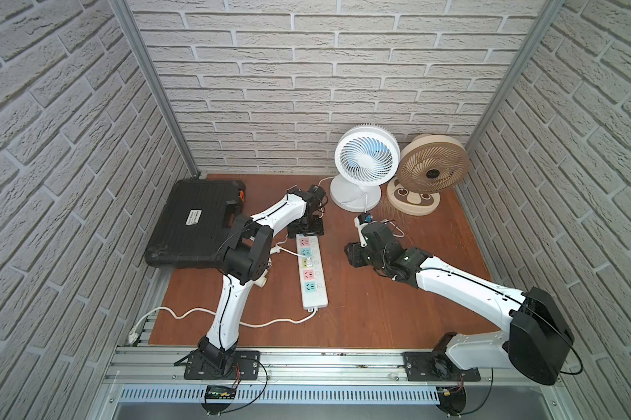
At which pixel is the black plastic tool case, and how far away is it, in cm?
(197, 218), 98.2 cm
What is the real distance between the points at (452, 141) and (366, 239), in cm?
51.0
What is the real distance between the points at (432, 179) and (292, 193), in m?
0.528
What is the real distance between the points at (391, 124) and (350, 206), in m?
0.359
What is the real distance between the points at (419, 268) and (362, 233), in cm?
15.4
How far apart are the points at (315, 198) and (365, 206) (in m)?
0.352
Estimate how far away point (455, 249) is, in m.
0.995
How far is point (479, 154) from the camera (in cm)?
110.0
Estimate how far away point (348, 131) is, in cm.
91.3
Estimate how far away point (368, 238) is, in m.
0.649
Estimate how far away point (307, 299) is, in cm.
85.4
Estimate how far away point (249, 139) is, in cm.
113.2
